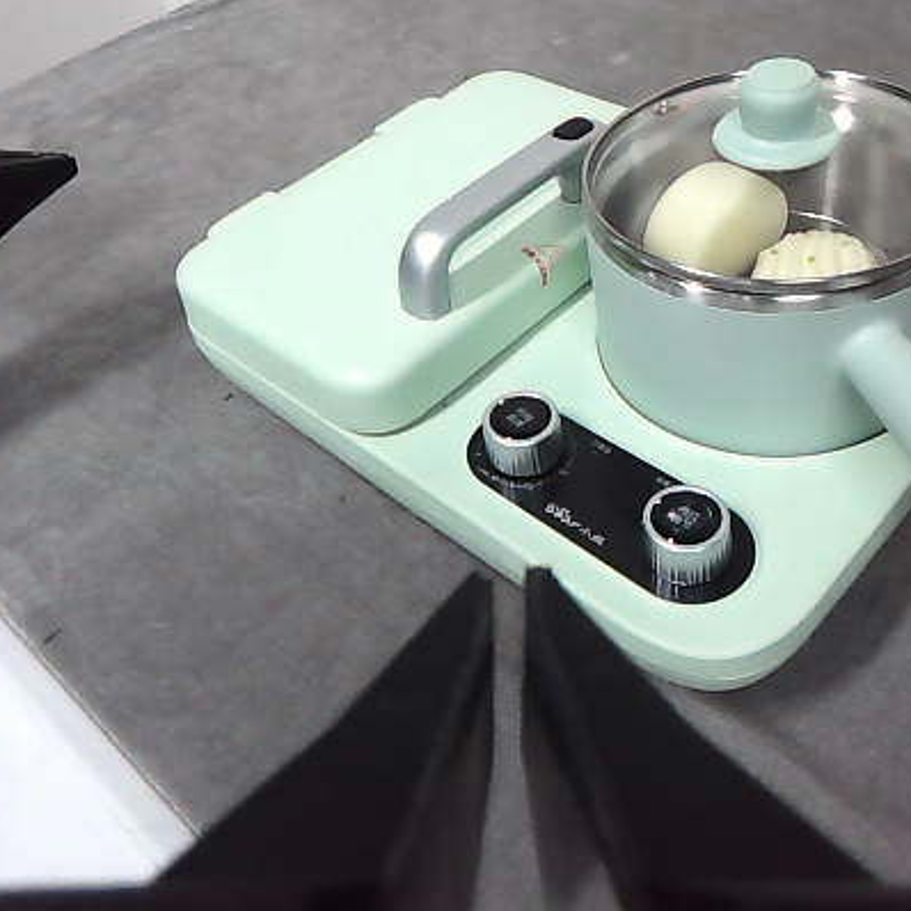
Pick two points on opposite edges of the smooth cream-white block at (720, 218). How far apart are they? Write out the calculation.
Actual size ~ 5.3 cm
Opposite edges: (660, 198), (777, 237)
Size in the image = sqrt((777 - 660)**2 + (237 - 198)**2) = 123 px
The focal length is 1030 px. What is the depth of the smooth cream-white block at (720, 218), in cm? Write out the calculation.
Depth = focal length * actual size / size in the image = 1030 * 5.3 / 123 = 44.4 cm
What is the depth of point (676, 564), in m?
0.379
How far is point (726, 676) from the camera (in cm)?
36.9
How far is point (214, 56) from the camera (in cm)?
89.4
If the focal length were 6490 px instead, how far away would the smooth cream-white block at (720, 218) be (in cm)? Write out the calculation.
Depth = focal length * actual size / size in the image = 6490 * 5.3 / 123 = 279.7 cm
